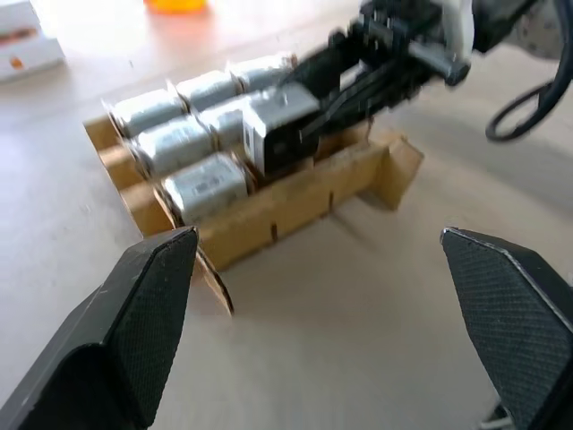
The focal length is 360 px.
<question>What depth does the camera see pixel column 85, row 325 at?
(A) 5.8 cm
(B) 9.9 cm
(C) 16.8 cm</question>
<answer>(A)</answer>
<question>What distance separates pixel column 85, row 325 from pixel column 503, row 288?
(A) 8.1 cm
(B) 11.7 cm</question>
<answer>(A)</answer>
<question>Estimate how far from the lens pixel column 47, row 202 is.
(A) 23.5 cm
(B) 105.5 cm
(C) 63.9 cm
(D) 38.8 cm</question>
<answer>(A)</answer>
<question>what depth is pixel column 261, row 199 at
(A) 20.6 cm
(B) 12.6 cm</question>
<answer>(A)</answer>
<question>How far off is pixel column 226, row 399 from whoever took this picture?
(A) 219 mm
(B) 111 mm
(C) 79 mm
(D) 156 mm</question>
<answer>(D)</answer>
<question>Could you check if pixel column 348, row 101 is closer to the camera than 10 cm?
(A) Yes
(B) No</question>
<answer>(B)</answer>
